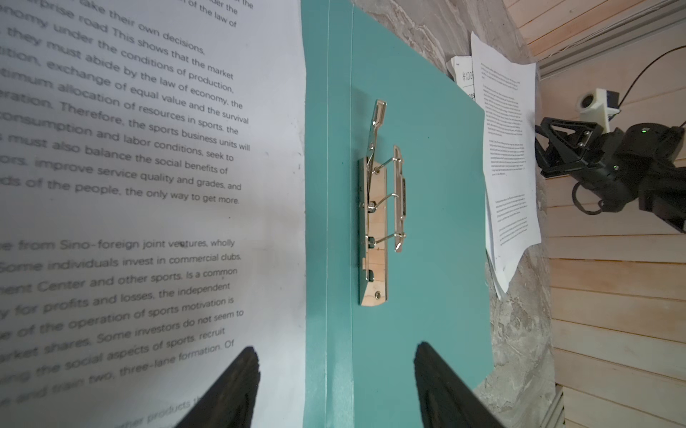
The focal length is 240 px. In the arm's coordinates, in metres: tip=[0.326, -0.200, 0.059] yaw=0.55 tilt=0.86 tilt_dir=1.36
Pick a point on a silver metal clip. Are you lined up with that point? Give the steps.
Silver metal clip: at (372, 170)
Where the gripper would land, going straight down: (283, 330)
Offset right in the image ≈ 0.065 m
Offset up in the image ≈ 0.092 m
Image right, in the arm's axes = (cos(yaw), sin(yaw)) = (cos(0.55), sin(0.55)) = (0.853, 0.523)
Image up, in the arm's axes = (-sin(yaw), cos(yaw)) = (-0.523, 0.853)
Move = offset right · image right + offset up · image up = 0.065 · (0.853, 0.523) + 0.092 · (-0.523, 0.853) = (0.007, 0.112) m
New position = tip + move = (0.326, -0.200) + (0.007, 0.112) = (0.333, -0.088) m
Length of the move = √(0.007² + 0.112²) = 0.112 m
Lined up (within 0.02 m)? 0.112 ≥ 0.02, so no
